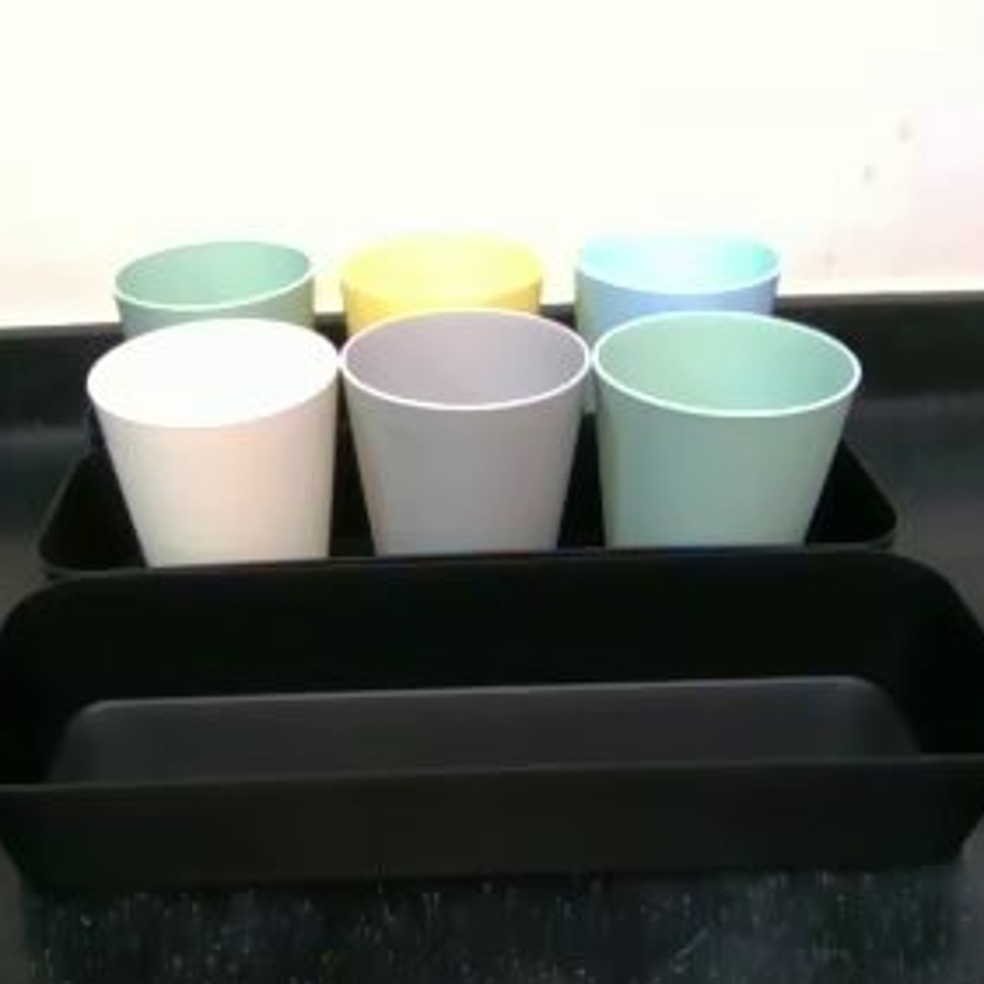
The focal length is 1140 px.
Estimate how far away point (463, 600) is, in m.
0.348
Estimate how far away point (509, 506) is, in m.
0.362
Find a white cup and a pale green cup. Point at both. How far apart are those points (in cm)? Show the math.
White cup: at (211, 365), depth ≈ 39.5 cm
Pale green cup: at (723, 383), depth ≈ 40.2 cm
Difference across the image ≈ 18.0 cm
Depth difference = 40.2 − 39.5 = 0.7 cm
Total distance = √(difference across the image² + depth difference²) = √(18.0² + 0.7²) = 18.0 cm
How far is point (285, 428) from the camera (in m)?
0.352
